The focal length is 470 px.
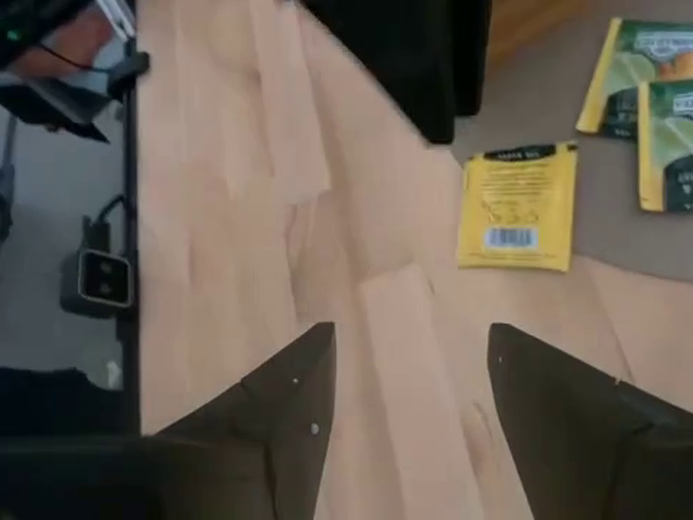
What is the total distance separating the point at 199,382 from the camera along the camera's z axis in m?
0.35

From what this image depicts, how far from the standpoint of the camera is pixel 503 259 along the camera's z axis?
267mm

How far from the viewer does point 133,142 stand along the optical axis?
0.48 m

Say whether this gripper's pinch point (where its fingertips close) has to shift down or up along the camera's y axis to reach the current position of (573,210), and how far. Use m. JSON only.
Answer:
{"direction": "up", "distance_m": 0.048}

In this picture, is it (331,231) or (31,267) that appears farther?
(31,267)

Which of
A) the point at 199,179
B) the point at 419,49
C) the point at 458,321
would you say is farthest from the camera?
the point at 199,179

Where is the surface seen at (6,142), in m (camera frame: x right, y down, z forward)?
(-1.717, -0.596, 2.455)

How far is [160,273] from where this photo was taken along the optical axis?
40.5 cm

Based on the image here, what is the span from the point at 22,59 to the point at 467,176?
0.69m

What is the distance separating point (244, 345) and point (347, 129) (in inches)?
7.00

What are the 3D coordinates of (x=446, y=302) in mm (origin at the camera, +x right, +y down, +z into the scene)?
(61, 26, 280)

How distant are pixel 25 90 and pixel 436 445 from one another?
1.46 m

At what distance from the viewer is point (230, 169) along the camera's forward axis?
40.4 centimetres

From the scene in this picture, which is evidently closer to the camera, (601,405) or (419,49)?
(601,405)

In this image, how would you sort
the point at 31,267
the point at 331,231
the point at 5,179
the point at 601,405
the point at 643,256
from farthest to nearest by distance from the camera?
the point at 5,179
the point at 31,267
the point at 331,231
the point at 643,256
the point at 601,405

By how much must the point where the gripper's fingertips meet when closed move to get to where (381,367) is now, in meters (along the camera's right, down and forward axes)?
(0.005, 0.047, 0.179)

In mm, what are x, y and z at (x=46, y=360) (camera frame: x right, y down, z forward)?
(-1094, 368, 1764)

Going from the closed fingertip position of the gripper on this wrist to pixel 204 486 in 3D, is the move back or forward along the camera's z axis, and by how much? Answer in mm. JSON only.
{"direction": "back", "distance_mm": 69}

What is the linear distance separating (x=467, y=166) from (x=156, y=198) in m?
0.29

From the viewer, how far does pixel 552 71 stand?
0.29 m

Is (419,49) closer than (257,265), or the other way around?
(419,49)

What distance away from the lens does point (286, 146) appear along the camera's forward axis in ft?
1.25

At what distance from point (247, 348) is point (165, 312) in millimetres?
94

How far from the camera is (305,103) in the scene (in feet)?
1.26

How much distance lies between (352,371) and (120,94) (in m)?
0.42

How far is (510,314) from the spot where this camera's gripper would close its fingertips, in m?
0.17

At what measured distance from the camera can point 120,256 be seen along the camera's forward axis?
0.42m
